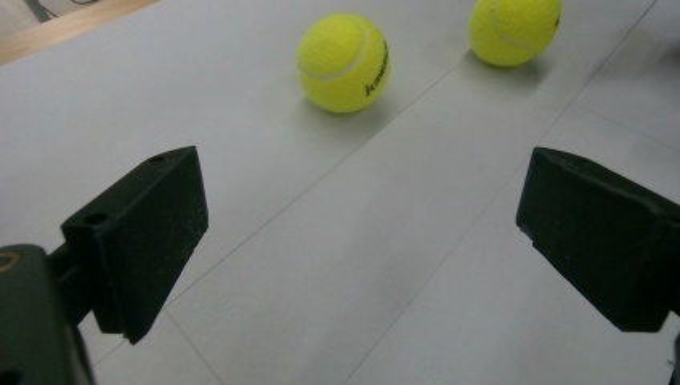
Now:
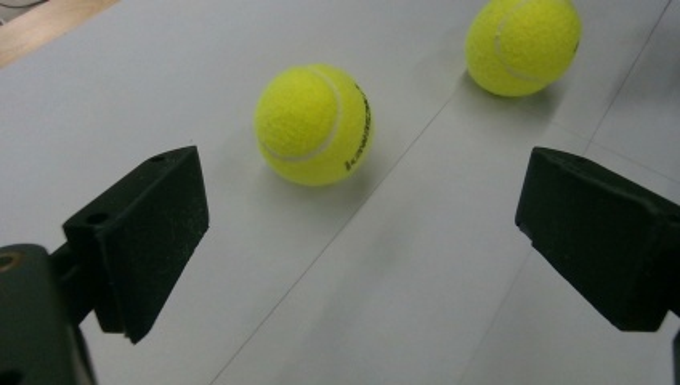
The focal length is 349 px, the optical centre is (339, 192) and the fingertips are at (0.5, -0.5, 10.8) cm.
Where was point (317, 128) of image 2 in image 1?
[347, 51]
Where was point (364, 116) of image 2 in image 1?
[383, 52]
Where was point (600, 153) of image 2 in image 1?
[579, 112]
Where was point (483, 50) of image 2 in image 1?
[481, 22]
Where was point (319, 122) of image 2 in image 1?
[349, 46]
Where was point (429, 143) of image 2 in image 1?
[434, 95]
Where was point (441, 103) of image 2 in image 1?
[447, 70]
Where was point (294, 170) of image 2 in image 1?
[326, 87]
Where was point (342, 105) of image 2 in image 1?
[367, 37]
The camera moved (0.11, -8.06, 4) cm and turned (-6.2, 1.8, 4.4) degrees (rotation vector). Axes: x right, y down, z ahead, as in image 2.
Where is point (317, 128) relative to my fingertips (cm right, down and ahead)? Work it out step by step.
Match in image 1: (347, 51)
Lens distortion: small
Corrected for the turn = (347, 51) rotated by (6.2, -1.8, -4.4) degrees = (323, 5)
Shift in y = 5 - 128 = -123 px
Pixels from centre = 5 - 192 = -187 px
Depth = (focal length * move down - pixels from centre * move ahead) / shift = (349 * (-8.06) - (-187) * 4) / (-123) = (-2812.94 - (-748)) / (-123) = -2064.94 / (-123) = 16.8 cm
Right of the camera = (x - centre x) * depth / focal length = (317 - 339) * 16.8 / 349 = -1.1 cm
Down from the camera = (y - centre y) * depth / focal length = (128 - 192) * 16.8 / 349 = -3.1 cm
From the fingertips = (right, down, depth) - fingertips = (-1.1, -3.1, 16.8) - (0.5, -0.5, 10.8) = (-1.6, -2.6, 6.0) cm
Would the fingertips close on that exact spot? no
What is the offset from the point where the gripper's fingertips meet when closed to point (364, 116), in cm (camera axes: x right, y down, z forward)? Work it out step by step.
Match in image 1: (383, 52)
Lens distortion: small
Corrected for the turn = (383, 52) rotated by (6.2, -1.8, -4.4) degrees = (361, 4)
Shift in y = 4 - 116 = -112 px
Pixels from centre = 4 - 192 = -188 px
Depth = (focal length * move down - pixels from centre * move ahead) / shift = (349 * (-8.06) - (-188) * 4) / (-112) = (-2812.94 - (-752)) / (-112) = -2060.94 / (-112) = 18.4 cm
Right of the camera = (x - centre x) * depth / focal length = (364 - 339) * 18.4 / 349 = 1.3 cm
Down from the camera = (y - centre y) * depth / focal length = (116 - 192) * 18.4 / 349 = -4.0 cm
From the fingertips = (right, down, depth) - fingertips = (1.3, -4.0, 18.4) - (0.5, -0.5, 10.8) = (0.8, -3.5, 7.6) cm
Would the fingertips close on that exact spot? no
